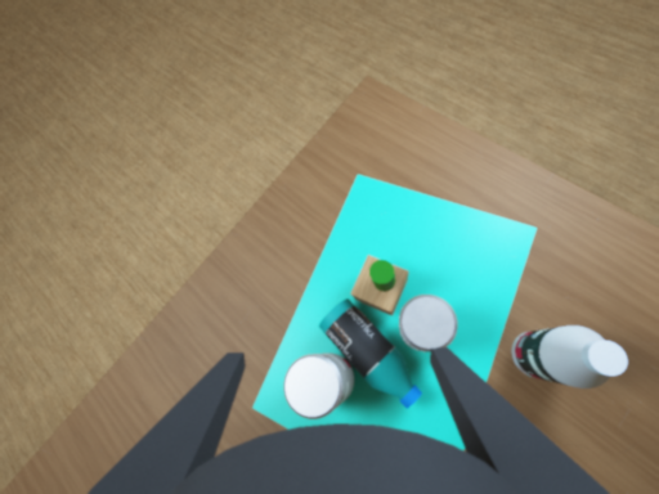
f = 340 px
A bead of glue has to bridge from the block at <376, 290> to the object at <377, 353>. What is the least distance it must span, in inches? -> 0.3
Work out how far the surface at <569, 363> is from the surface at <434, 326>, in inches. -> 5.2
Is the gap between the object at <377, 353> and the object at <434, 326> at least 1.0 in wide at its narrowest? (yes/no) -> no
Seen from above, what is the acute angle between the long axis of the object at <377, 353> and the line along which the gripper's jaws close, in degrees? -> 49
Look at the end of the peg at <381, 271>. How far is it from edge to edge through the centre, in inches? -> 1.2
